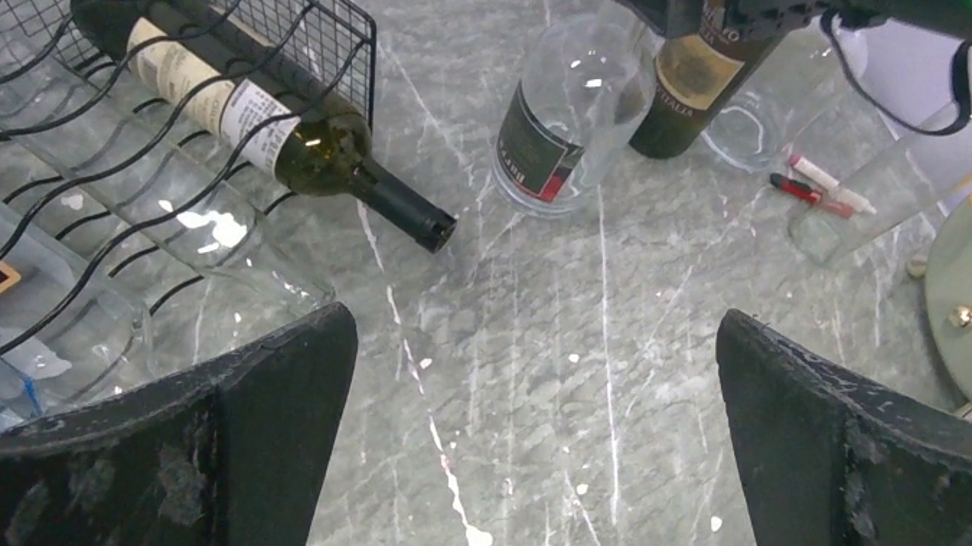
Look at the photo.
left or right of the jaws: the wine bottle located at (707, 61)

Right

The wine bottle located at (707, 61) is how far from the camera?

470 millimeters

